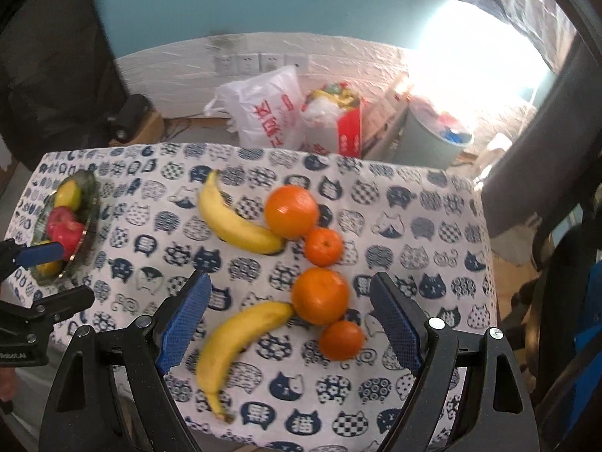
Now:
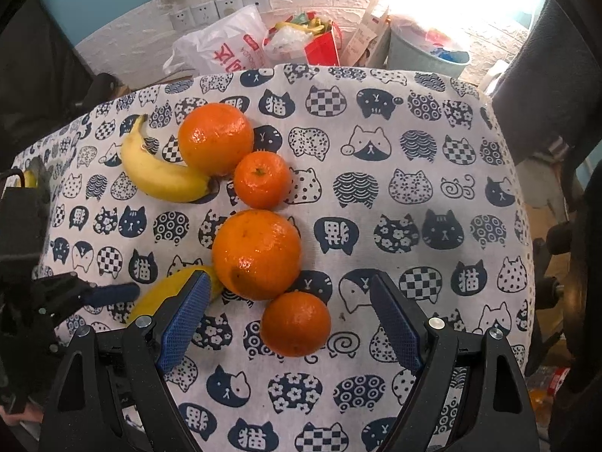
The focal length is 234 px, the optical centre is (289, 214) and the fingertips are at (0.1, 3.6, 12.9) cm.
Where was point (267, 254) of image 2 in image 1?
[333, 297]
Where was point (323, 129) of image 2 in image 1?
[361, 213]
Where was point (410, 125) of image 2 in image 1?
[418, 213]
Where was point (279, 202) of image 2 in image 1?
[334, 263]
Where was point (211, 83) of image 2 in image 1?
[279, 158]
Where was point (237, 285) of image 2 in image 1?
[309, 316]
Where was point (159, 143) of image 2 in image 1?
[232, 199]
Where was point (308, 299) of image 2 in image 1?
[351, 325]
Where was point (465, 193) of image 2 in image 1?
[450, 262]
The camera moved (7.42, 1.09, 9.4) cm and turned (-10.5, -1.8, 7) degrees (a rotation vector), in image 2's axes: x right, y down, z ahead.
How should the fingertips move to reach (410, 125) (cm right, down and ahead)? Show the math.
In image 1: (418, 213)
Lens distortion: too large to triangulate
Estimated depth ≈ 20.3 cm
Right of the camera ≈ 12.3 cm
Down from the camera ≈ -9.0 cm
Offset = (right, down, depth) − fingertips = (12.3, -9.0, 20.3) − (0.1, 3.6, 12.9) = (12.2, -12.6, 7.4) cm
Between the fingers? no
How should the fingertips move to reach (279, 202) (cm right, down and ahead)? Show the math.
In image 1: (334, 263)
Lens distortion: small
Corrected for the turn = (334, 263) rotated by (10.5, 1.8, -7) degrees = (344, 214)
Disparity in x = 344 − 279 = 65 px
Pixels from centre = 344 − 289 = 55 px
Depth = (focal length × move right − pixels from centre × move ahead) / disparity = (234 × 7.42 − 55 × 9.4) / 65 = (1736.28 − 517) / 65 = 1219.28 / 65 = 18.8 cm
Right of the camera = (x − centre x) × depth / focal length = (279 − 289) × 18.8 / 234 = -0.8 cm
Down from the camera = (y − centre y) × depth / focal length = (202 − 214) × 18.8 / 234 = -1.0 cm
Offset = (right, down, depth) − fingertips = (-0.8, -1.0, 18.8) − (0.1, 3.6, 12.9) = (-0.9, -4.6, 5.9) cm
Between the fingers? no
